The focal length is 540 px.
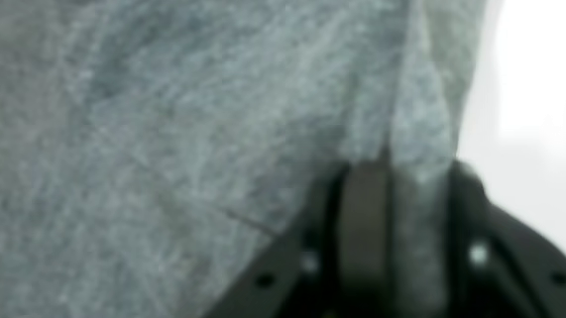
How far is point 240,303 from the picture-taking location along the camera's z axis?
0.260 ft

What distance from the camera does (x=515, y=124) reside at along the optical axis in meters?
0.14

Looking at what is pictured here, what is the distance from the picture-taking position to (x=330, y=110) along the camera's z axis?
126 mm

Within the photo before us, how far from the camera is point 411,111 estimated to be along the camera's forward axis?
108mm

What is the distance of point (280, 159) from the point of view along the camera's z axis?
5.00 inches

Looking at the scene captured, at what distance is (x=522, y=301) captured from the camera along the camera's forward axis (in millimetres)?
71

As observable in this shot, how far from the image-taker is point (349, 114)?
0.12m
